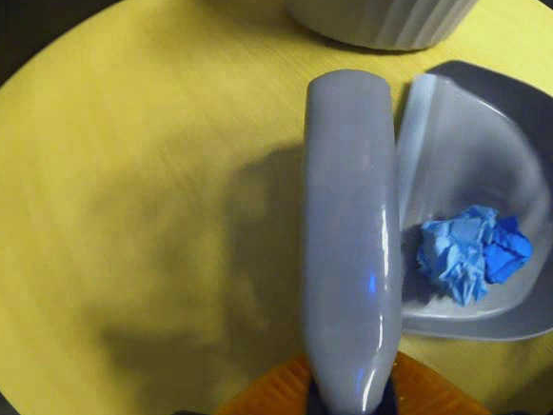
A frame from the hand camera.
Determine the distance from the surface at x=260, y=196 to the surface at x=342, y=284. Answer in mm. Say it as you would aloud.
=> One hundred nineteen millimetres
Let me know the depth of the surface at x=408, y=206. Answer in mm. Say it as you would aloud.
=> One hundred ninety-five millimetres
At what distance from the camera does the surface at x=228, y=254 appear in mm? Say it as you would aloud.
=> Two hundred four millimetres
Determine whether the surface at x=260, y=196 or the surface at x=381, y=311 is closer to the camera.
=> The surface at x=381, y=311
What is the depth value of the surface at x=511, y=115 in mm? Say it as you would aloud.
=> Two hundred millimetres
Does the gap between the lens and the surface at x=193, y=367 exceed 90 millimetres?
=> Yes
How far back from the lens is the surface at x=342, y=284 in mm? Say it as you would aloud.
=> One hundred six millimetres
